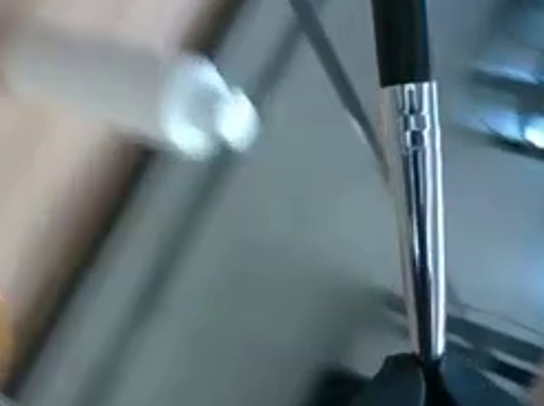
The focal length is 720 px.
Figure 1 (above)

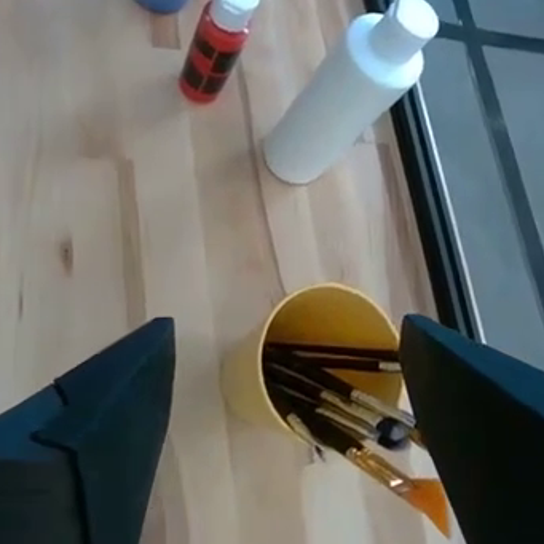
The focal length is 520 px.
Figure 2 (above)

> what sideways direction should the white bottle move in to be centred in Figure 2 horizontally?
left
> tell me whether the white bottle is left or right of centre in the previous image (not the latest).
left
